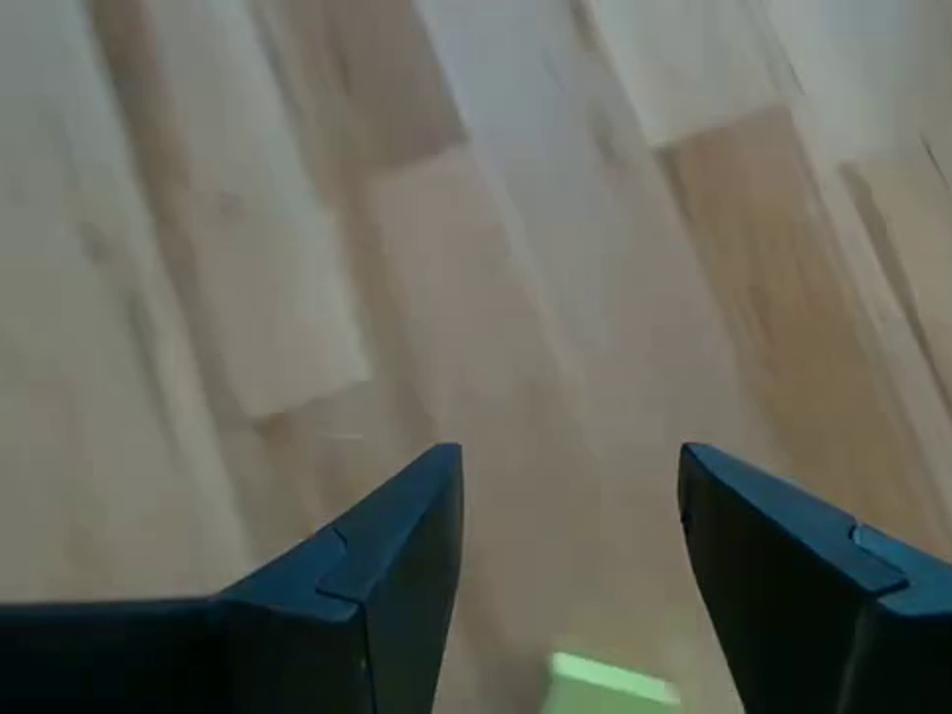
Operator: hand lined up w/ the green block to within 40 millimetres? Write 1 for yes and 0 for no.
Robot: 0
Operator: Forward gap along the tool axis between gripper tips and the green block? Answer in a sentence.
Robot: The green block lies ahead of the gripper tips, along the gripper axis, by 16 millimetres.
